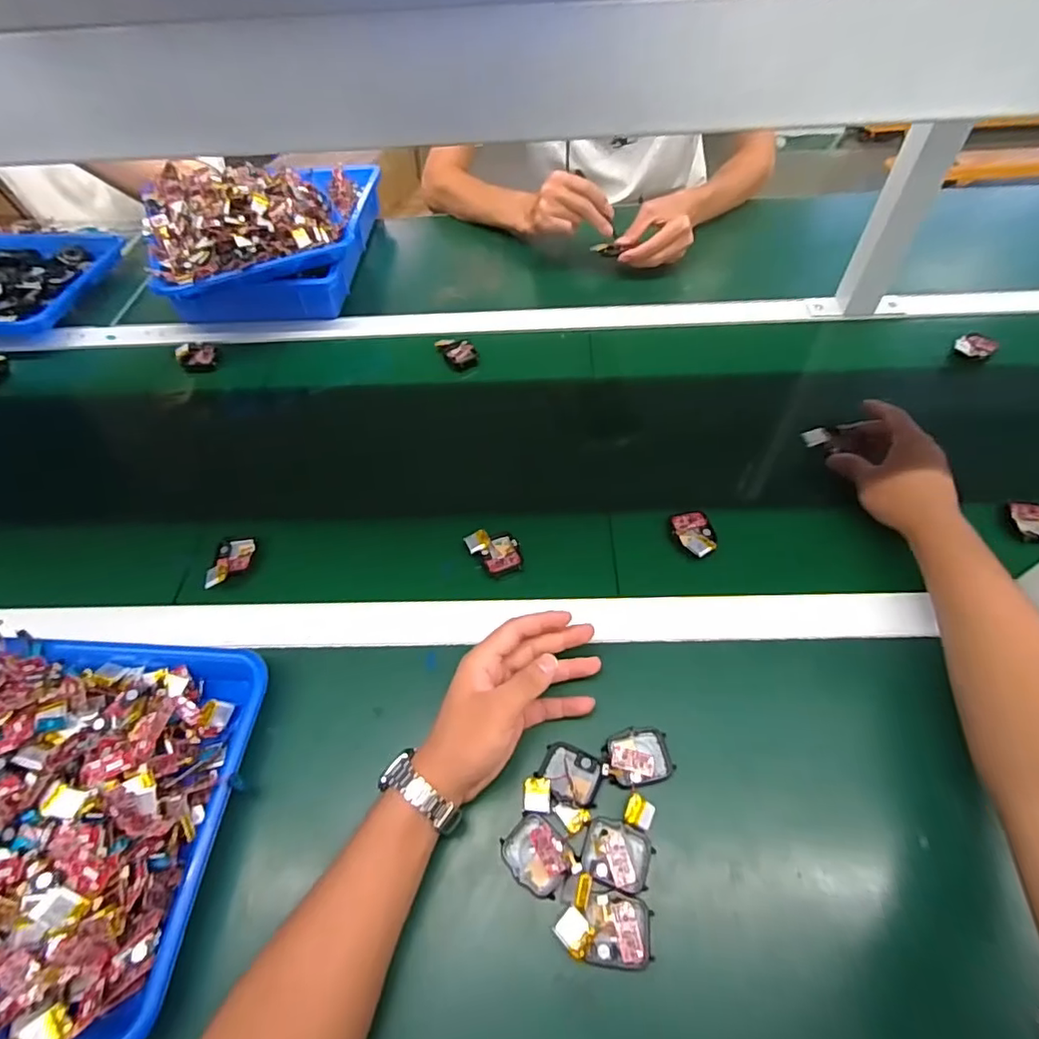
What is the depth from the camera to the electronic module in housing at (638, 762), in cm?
41.5
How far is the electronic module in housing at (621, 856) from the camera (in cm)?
38.1
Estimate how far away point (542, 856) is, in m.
0.377
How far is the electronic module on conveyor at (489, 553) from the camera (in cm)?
52.7
